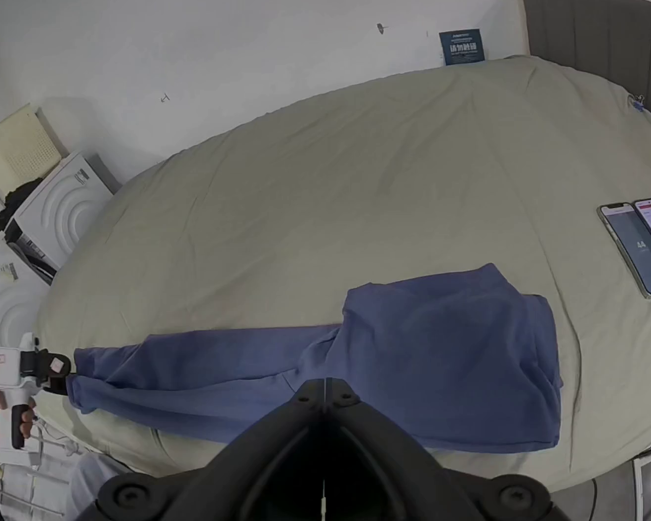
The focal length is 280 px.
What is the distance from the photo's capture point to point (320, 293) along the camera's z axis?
33.2 cm

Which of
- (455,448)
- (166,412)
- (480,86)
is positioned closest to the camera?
(455,448)

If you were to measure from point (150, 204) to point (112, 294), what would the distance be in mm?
384

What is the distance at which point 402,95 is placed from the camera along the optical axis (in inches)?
26.63

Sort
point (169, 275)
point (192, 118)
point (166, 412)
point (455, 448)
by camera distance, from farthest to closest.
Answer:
point (192, 118) > point (169, 275) > point (166, 412) > point (455, 448)

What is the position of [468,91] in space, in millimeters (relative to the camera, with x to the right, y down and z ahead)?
(365, -432, 573)

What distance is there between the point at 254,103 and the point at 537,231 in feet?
3.914

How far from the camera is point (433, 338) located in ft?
0.761

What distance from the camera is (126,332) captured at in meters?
0.418

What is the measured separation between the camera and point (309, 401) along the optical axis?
0.087m

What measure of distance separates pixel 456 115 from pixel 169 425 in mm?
726

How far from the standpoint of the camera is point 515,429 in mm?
157

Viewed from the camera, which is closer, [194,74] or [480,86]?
[480,86]

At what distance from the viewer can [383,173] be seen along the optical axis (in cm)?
44.5

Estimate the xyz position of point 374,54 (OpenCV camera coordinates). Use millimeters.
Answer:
(196, -822, 916)

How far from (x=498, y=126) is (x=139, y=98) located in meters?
1.489

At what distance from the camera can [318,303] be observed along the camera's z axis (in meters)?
0.324

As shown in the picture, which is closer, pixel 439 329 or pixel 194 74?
pixel 439 329

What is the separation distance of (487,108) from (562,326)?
503 mm

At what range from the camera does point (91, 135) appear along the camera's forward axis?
45.45 inches

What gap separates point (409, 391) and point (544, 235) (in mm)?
249

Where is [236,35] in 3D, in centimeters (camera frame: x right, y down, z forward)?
(-36.0, -91.5, 86.2)

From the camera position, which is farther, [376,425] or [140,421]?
[140,421]
